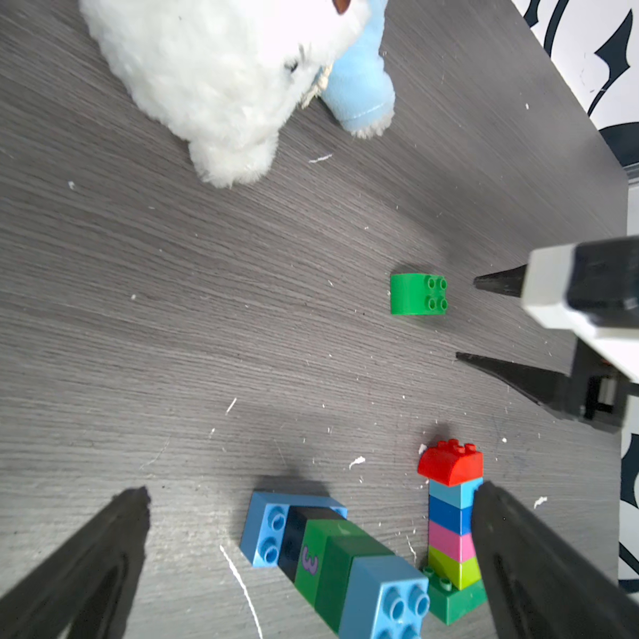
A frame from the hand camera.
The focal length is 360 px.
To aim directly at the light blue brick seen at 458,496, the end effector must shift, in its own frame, down.
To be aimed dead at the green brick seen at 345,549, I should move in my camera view down.
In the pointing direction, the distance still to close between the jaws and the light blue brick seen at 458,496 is 131 mm.
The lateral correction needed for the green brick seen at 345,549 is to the right.
